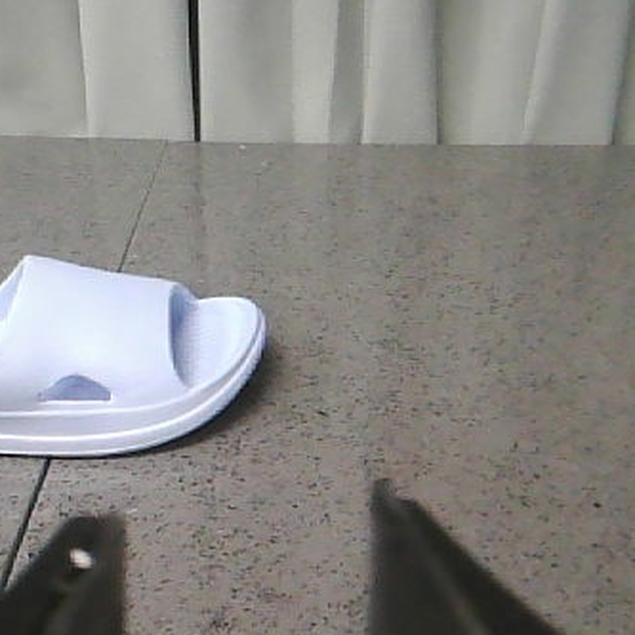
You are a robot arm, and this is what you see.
Do we move right or left to line up with the slipper seen at (75, 361)? Return JSON.
Answer: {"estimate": "left"}
The slipper seen at (75, 361): how far in front of the fingers, along the direction the hand points, in centimeters? Return JSON.
Answer: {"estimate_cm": 28.8}
